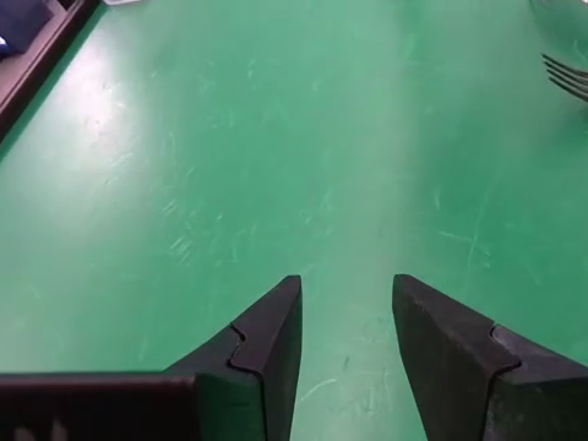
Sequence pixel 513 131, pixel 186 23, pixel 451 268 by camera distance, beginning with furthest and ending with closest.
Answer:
1. pixel 186 23
2. pixel 513 131
3. pixel 451 268

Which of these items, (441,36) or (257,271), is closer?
(257,271)

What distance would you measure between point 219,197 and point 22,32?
336.0 cm

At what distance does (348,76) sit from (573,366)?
281mm

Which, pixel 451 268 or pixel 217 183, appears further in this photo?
pixel 217 183

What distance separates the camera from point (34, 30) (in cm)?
288.1

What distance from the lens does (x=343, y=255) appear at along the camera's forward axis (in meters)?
0.230

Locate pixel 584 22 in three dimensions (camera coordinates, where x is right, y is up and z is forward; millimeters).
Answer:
(190, 130, 250)

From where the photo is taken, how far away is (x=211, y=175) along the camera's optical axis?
12.05 inches

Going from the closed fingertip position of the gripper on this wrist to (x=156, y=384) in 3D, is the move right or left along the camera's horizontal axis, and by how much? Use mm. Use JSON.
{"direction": "left", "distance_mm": 27}

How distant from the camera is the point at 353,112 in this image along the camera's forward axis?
0.285 m

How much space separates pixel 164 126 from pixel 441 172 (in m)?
0.246

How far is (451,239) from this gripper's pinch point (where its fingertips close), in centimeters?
12.4

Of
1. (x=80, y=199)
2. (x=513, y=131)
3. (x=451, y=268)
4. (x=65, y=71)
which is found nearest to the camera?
(x=451, y=268)

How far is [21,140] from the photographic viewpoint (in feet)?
1.459

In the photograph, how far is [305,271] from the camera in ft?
0.769

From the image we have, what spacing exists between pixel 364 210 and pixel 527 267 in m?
0.093

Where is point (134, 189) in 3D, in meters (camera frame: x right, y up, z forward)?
(-0.131, 0.026, 0.331)

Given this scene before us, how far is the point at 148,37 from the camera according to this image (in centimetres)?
46.2

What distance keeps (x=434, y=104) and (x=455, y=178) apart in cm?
6.2

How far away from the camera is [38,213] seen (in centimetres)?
36.4

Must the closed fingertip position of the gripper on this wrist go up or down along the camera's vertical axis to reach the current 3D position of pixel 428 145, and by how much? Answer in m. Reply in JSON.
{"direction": "up", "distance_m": 0.068}

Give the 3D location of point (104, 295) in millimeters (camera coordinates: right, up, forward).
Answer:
(-133, -53, 284)

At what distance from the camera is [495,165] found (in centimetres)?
22.3

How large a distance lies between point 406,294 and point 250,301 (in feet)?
0.518

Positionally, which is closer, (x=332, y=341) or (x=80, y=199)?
(x=332, y=341)

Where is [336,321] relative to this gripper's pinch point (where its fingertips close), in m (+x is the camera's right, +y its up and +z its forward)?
(0.008, -0.034, 0.103)
